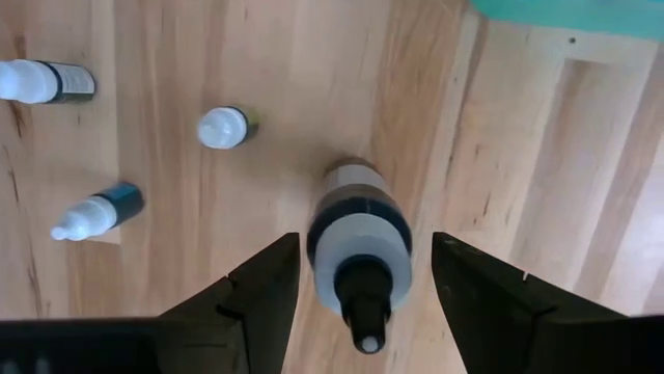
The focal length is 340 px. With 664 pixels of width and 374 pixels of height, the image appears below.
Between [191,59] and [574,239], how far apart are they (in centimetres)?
23.0

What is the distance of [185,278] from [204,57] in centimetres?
12.8

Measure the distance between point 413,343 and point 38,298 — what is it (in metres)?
0.237

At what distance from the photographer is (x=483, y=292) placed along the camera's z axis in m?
0.074

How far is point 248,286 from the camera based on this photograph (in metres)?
0.068

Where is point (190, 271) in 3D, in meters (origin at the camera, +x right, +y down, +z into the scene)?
(-0.088, 0.050, 0.202)

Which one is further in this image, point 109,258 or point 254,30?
point 109,258

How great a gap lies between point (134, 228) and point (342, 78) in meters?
0.147

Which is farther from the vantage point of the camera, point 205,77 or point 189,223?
point 189,223

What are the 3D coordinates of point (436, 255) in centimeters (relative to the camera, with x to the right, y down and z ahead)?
(3.0, 2.0, 10.0)

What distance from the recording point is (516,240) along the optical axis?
0.625 feet

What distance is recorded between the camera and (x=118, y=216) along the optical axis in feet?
0.545

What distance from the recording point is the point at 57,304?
8.19 inches

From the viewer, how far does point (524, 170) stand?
0.589ft

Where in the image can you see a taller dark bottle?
[360, 244]

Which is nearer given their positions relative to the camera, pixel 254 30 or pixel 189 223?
pixel 254 30

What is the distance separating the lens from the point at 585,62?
0.543 feet

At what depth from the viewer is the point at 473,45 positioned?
164mm
